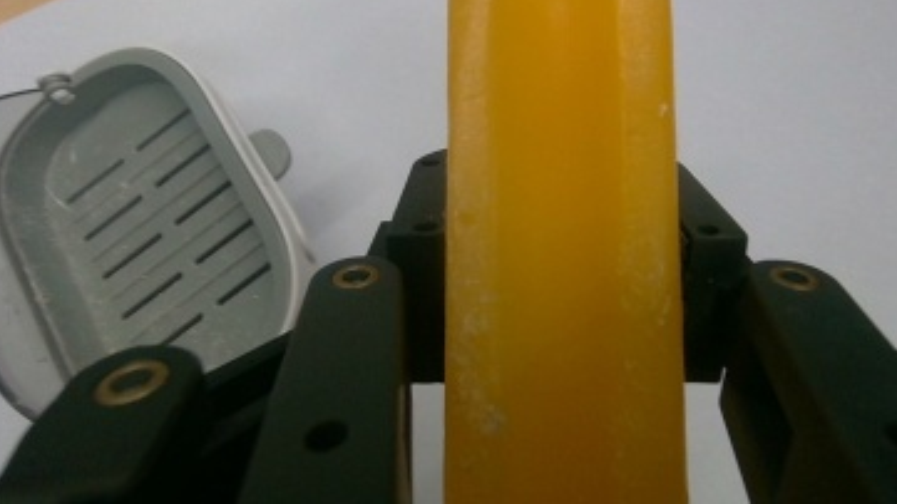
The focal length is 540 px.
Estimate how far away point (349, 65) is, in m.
0.244
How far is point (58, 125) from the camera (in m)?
0.188
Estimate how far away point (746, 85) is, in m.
0.255
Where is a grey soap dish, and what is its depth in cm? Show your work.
Position in the image: (147, 229)
Endpoints: (7, 249), (274, 181)
Apparent size = sqrt((274 - 7)**2 + (249 - 181)**2) = 276 px
Real size ~ 9.0 cm
Distance from the camera = focal length * real size / apparent size = 540 * 9.0 / 276 = 17.6 cm
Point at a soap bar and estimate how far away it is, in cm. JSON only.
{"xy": [565, 403], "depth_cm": 6.7}
